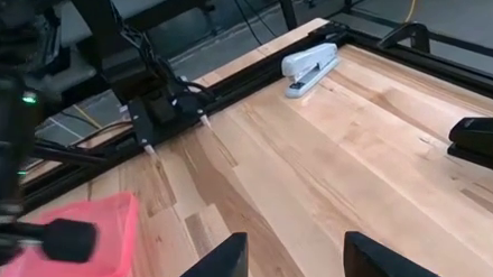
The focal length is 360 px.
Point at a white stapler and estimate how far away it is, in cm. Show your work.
Location: (307, 65)
Opposite edges: (304, 51), (315, 83)
Size in pixels = √((315 − 304)² + (83 − 51)²) = 34 px
Physical size ≈ 5.5 cm
Depth = focal length × physical size ÷ size in pixels = 360 × 5.5 ÷ 34 = 58.2 cm
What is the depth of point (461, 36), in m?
2.294
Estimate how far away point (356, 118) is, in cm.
51.2
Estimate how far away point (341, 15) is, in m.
3.234
